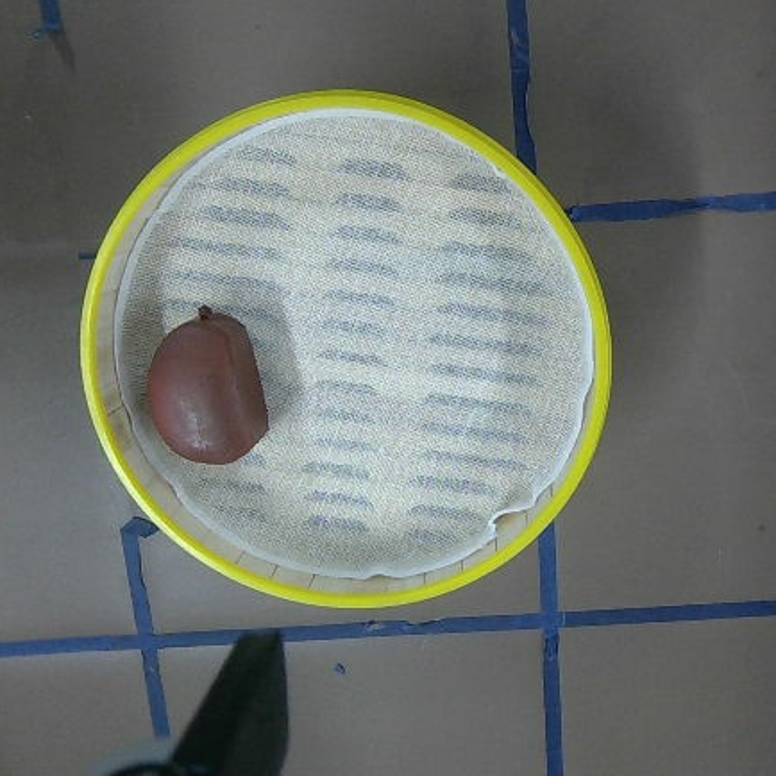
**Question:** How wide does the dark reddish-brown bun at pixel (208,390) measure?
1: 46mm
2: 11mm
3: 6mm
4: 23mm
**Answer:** 1: 46mm

